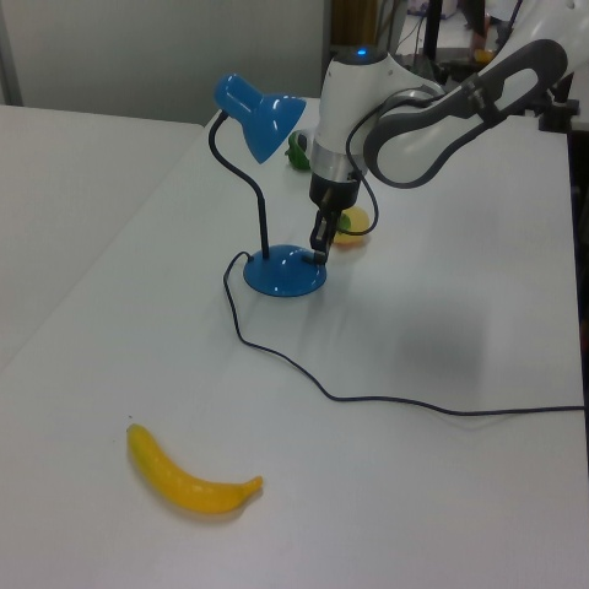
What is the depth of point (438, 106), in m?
0.91
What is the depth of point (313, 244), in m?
1.15
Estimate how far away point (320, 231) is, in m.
1.13
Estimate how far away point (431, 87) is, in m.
1.01
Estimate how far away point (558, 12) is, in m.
0.85
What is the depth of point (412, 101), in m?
0.97
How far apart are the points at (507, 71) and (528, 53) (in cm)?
2.9
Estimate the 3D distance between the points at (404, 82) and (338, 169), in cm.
14.9
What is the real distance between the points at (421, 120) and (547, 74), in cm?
14.8
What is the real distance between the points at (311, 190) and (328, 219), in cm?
5.0
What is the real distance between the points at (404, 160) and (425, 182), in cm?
5.2
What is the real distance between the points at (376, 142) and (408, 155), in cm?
4.5
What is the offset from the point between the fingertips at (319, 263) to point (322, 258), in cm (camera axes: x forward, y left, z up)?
-2.5, -0.1, 0.7
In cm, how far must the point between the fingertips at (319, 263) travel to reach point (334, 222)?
10.1
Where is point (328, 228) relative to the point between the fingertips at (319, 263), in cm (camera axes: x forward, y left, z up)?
-9.3, -0.2, 4.9
